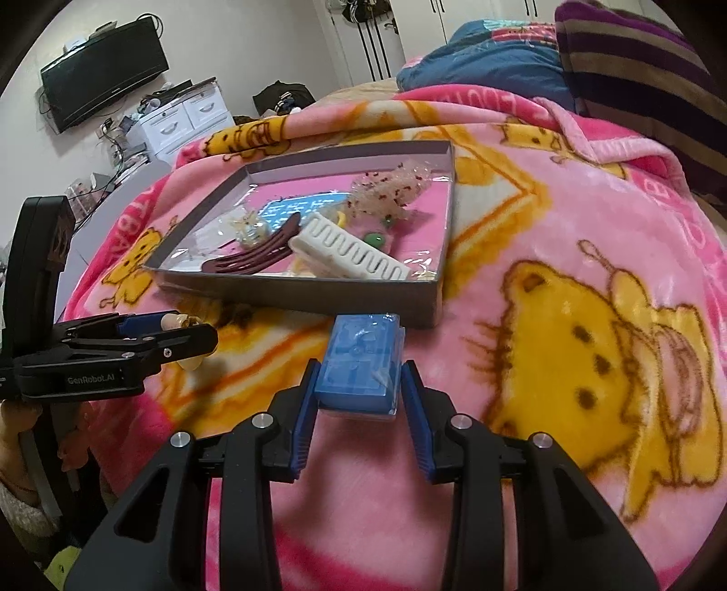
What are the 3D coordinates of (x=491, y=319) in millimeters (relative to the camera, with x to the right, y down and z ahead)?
(80, 12, 160)

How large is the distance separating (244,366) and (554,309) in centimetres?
20.9

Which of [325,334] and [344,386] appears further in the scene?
[325,334]

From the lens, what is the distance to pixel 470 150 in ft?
1.038

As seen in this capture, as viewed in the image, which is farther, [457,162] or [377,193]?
[457,162]

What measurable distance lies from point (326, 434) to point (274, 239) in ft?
0.580

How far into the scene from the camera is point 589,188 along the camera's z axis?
212 millimetres

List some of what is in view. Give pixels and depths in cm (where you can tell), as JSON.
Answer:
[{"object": "small blue wrapped box", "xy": [361, 363], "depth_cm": 10.8}, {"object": "wall TV", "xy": [103, 67]}]

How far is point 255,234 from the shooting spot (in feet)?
0.815

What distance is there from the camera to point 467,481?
0.173ft

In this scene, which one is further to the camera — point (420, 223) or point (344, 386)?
point (420, 223)

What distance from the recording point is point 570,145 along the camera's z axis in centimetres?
26.8

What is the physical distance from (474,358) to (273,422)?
4.52 inches

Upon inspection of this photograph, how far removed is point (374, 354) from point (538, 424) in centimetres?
9.2

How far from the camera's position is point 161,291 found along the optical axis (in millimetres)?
262

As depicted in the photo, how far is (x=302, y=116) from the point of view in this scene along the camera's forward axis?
42.1 centimetres

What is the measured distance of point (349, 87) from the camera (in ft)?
8.661

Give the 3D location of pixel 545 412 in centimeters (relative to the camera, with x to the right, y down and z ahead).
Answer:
(9.2, 5.7, 11.0)
